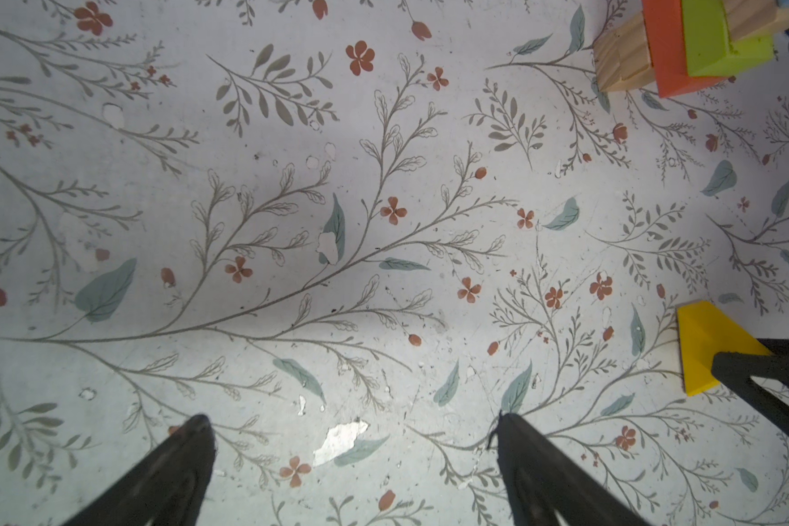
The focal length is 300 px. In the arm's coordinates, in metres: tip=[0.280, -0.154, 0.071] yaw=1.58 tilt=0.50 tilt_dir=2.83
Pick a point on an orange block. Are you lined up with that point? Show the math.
Orange block: pixel (663, 9)
Where the gripper would land: (335, 361)
Error right in the picture ≈ 0.166 m
Error up in the picture ≈ 0.170 m
Picture right, in the arm's axes = (cos(yaw), sin(yaw)) = (cos(1.58), sin(1.58)) = (-0.009, 1.000)
Picture up, in the arm's axes = (-sin(yaw), cos(yaw)) = (-1.000, -0.009)
Move = error right × picture right + error up × picture up = 0.166 × (-0.009, 1.000) + 0.170 × (-1.000, -0.009) = (-0.171, 0.164) m
New position = tip + move = (0.280, -0.154) + (-0.171, 0.164) = (0.109, 0.010) m
Distance to move = √((-0.171)² + 0.164²) = 0.237 m
Lined up (within 0.02 m)? 0.237 ≥ 0.02, so no
